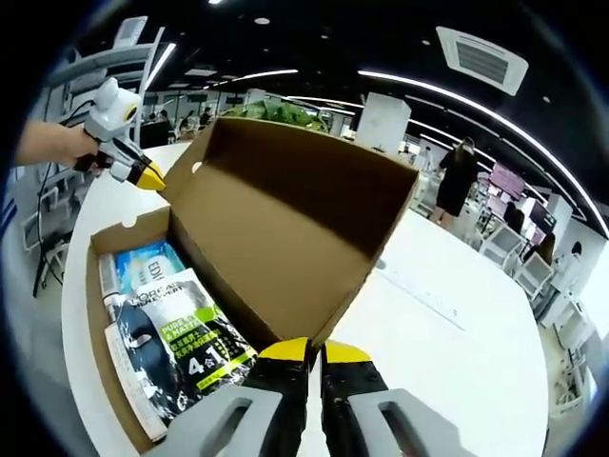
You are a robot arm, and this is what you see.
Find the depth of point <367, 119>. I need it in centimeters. 458.1 centimeters.
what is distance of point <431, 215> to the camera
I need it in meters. 2.530 meters.
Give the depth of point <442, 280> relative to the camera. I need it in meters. 0.434 meters.
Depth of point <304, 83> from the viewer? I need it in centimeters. 458.1 centimeters.
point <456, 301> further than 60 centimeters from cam No.
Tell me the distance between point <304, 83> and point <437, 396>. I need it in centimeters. 666.8 centimeters.
